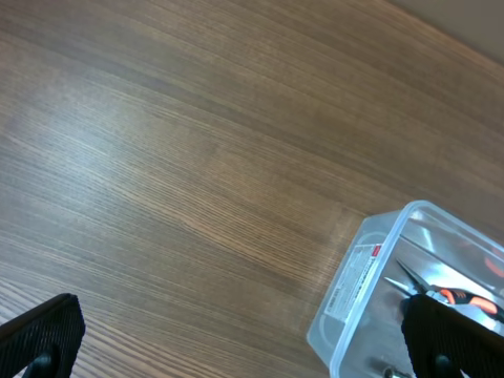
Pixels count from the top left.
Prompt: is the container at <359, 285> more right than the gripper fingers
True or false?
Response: True

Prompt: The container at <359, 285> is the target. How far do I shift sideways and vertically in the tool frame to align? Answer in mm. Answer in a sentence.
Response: Move the gripper 103 millimetres right and 141 millimetres down.

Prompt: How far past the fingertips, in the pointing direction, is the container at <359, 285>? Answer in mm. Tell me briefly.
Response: 170 millimetres or so.

